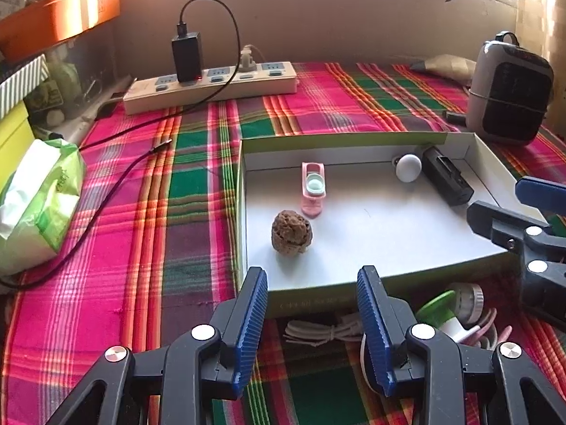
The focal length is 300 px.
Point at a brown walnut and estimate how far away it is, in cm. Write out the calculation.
Position in the image: (291, 232)
Edge pixels: (291, 210), (291, 256)
Size in the image = 256 − 210 = 46 px
Physical size ≈ 3.0 cm
Distance = focal length × physical size / size in the image = 300 × 3.0 / 46 = 19.6 cm
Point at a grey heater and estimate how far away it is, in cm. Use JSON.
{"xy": [508, 91], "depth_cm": 28.6}
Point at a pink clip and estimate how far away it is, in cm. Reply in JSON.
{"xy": [313, 188], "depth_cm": 22.4}
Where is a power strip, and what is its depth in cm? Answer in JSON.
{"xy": [213, 86], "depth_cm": 36.7}
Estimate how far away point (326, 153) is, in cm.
26.7
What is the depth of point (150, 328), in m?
0.158
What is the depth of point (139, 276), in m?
0.184
